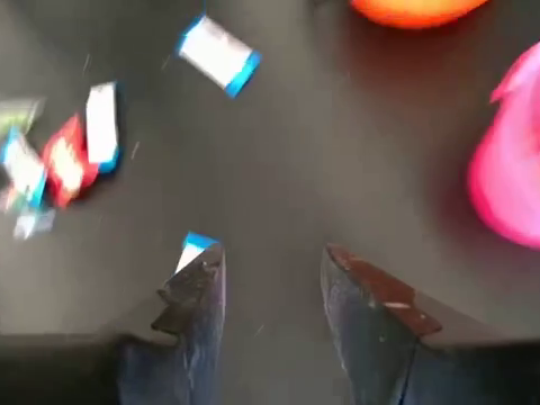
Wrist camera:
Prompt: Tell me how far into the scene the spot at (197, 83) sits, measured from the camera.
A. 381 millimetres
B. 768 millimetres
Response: A. 381 millimetres

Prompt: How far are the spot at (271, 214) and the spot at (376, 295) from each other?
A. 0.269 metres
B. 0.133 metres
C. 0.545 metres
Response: A. 0.269 metres

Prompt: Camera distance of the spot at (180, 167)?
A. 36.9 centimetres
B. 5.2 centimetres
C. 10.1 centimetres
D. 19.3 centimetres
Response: A. 36.9 centimetres

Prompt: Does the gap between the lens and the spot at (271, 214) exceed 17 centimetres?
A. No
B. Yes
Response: B. Yes

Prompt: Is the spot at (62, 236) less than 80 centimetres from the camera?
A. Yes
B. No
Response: A. Yes

